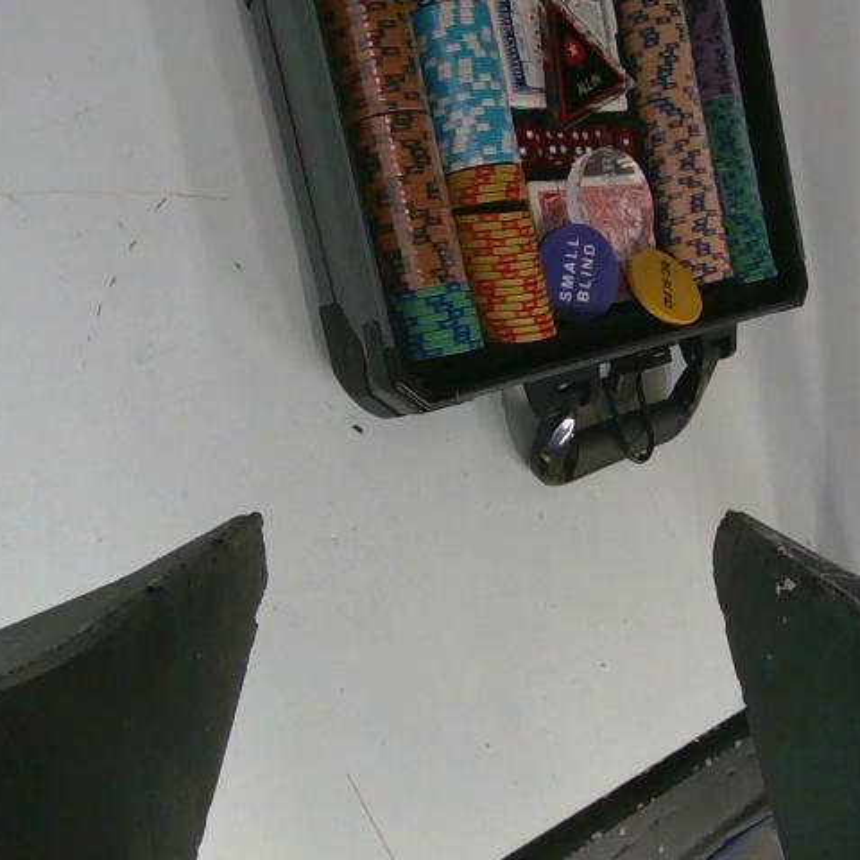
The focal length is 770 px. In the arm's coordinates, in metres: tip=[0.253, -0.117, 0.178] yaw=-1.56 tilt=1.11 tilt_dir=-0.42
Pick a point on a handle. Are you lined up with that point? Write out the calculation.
Handle: pixel (576, 448)
Going straight down, the gripper lands at: (192, 514)
Gap right in the picture ~ 0.179 m
Gap up in the picture ~ 0.028 m
Picture right, in the arm's axes = (cos(yaw), sin(yaw)) = (cos(-1.56), sin(-1.56)) = (0.011, -1.000)
Picture up, in the arm's axes = (-sin(yaw), cos(yaw)) = (1.000, 0.011)
Move = gap right * picture right + gap up * picture up = 0.179 * (0.011, -1.000) + 0.028 * (1.000, 0.011) = (0.030, -0.179) m
New position = tip + move = (0.253, -0.117) + (0.030, -0.179) = (0.283, -0.296) m
Length of the move = sqrt(0.030**2 + (-0.179)**2) = 0.181 m
Lined up (within 0.02 m)? 0.181 >= 0.02, so no
